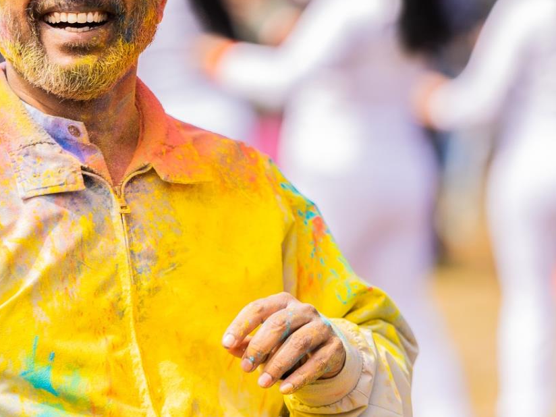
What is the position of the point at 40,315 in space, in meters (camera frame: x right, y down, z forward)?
(-0.32, 0.14, 4.25)

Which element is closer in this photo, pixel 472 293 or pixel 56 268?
pixel 56 268

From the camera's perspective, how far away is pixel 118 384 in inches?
169

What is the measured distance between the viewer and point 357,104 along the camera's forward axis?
12813mm

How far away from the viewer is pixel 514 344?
45.0 feet

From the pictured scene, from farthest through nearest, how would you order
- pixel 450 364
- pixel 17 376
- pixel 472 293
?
pixel 472 293 > pixel 450 364 > pixel 17 376

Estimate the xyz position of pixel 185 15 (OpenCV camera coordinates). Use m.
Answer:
(-0.39, -0.82, 13.57)

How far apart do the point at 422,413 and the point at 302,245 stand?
780cm

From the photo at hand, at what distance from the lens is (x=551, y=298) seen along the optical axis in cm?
1365

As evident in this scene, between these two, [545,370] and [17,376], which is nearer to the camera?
[17,376]

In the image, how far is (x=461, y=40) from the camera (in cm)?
2668

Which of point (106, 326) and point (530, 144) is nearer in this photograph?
point (106, 326)

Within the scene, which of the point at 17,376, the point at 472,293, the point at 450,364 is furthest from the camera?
the point at 472,293

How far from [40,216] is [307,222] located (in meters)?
0.59

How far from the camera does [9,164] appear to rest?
443 centimetres

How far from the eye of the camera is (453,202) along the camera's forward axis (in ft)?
105

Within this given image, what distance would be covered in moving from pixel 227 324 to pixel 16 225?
0.34 m

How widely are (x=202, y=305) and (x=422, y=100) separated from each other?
9.06 metres

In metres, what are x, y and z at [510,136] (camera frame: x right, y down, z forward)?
(1.03, -0.32, 14.13)

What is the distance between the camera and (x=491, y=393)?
16898mm

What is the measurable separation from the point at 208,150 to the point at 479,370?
13.3 meters

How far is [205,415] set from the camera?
14.4 feet

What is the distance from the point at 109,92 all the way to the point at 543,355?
30.0 ft
